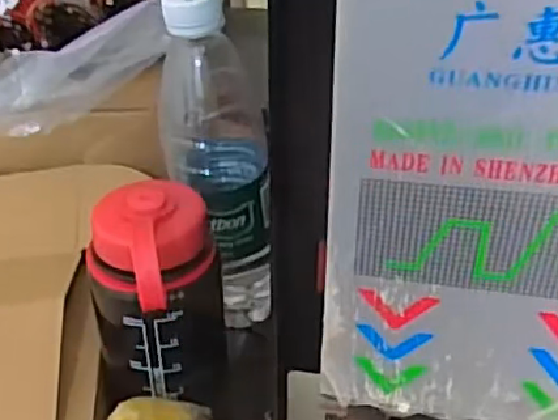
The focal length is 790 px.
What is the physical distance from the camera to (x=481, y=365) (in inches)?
6.81

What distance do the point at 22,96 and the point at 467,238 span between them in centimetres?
38.3

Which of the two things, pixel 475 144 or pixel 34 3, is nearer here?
pixel 475 144

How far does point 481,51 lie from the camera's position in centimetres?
13.7

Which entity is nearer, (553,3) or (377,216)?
(553,3)

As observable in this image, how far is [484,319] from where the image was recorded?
0.17m

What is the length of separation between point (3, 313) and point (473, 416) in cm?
36.9

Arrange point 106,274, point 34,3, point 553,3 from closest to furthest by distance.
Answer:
point 553,3 < point 106,274 < point 34,3

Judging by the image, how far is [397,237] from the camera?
0.524 ft

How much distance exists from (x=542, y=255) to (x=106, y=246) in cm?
25.3

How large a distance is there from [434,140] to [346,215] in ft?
0.07

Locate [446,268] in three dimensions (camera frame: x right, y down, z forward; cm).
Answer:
(3.3, 1.2, 16.1)

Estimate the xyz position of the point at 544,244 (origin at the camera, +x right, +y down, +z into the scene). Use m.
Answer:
(0.049, 0.007, 0.154)

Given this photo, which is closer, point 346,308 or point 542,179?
point 542,179

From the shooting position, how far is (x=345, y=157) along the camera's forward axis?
0.15 metres

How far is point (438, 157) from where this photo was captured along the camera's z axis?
149 millimetres

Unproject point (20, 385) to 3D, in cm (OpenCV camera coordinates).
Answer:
(-16.3, 11.0, 47.7)

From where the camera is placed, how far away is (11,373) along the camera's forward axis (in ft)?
1.56

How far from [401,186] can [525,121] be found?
24 millimetres

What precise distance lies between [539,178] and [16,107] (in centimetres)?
39.5

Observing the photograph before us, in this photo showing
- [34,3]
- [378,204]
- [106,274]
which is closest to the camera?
[378,204]

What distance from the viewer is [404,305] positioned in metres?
0.17

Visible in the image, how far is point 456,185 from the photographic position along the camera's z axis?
15.0 centimetres
